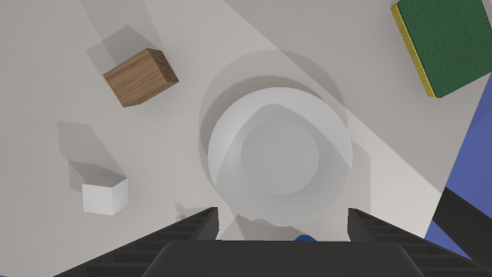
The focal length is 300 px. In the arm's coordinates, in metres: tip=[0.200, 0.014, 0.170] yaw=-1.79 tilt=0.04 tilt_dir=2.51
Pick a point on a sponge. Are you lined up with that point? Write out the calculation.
Sponge: at (447, 33)
Where the gripper would land: (285, 138)
Offset right in the image ≈ 0.145 m
Offset up in the image ≈ 0.100 m
Image right, in the arm's axes = (cos(yaw), sin(yaw)) = (cos(-1.79), sin(-1.79)) = (-0.217, -0.976)
Image up, in the arm's axes = (-sin(yaw), cos(yaw)) = (0.976, -0.217)
Move = offset right × image right + offset up × image up = 0.145 × (-0.217, -0.976) + 0.100 × (0.976, -0.217) = (0.066, -0.163) m
Goal = tip + move = (0.200, 0.014) + (0.066, -0.163) = (0.266, -0.149) m
Length of the move = √(0.066² + (-0.163)²) = 0.176 m
Lined up (within 0.02 m)? 0.176 ≥ 0.02, so no
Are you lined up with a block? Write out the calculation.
Block: at (141, 77)
Where the gripper would land: (285, 138)
Offset right in the image ≈ -0.137 m
Offset up in the image ≈ 0.064 m
Image right, in the arm's axes = (cos(yaw), sin(yaw)) = (cos(-1.79), sin(-1.79)) = (-0.217, -0.976)
Image up, in the arm's axes = (-sin(yaw), cos(yaw)) = (0.976, -0.217)
Move = offset right × image right + offset up × image up = -0.137 × (-0.217, -0.976) + 0.064 × (0.976, -0.217) = (0.092, 0.120) m
Goal = tip + move = (0.200, 0.014) + (0.092, 0.120) = (0.292, 0.134) m
Length of the move = √(0.092² + 0.120²) = 0.151 m
Lined up (within 0.02 m)? 0.151 ≥ 0.02, so no
